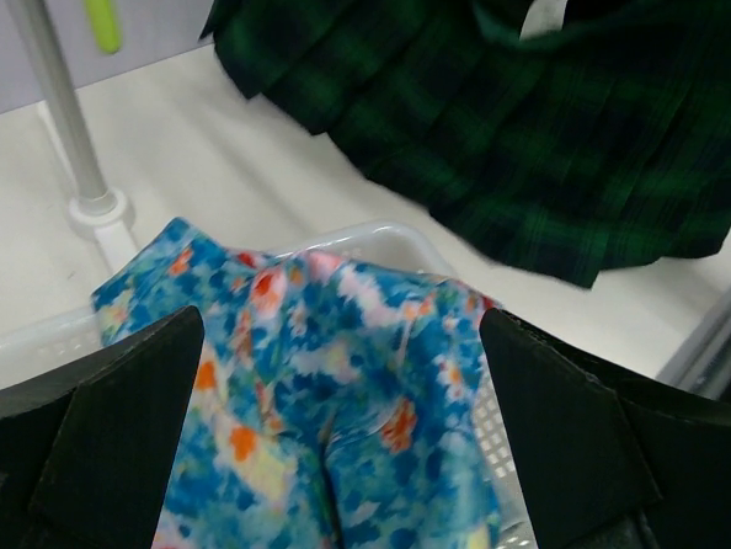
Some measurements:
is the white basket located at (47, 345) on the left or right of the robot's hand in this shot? left
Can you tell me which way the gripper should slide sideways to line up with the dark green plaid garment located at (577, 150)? right
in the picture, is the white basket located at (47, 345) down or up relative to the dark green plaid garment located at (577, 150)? down
